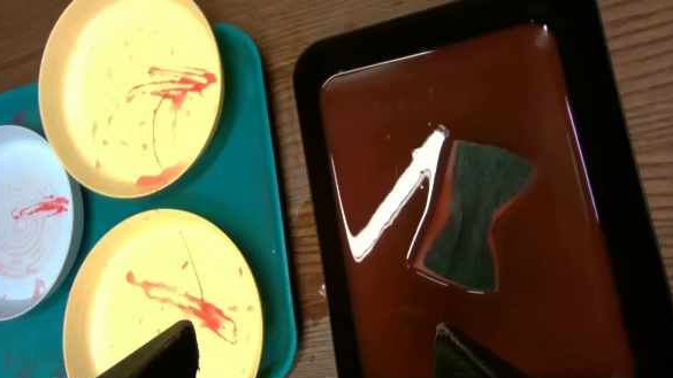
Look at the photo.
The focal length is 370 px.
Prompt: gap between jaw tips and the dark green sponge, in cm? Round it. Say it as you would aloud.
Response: seventeen centimetres

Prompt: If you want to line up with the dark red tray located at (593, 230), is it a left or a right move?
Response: right

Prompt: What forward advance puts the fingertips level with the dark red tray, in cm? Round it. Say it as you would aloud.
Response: fourteen centimetres

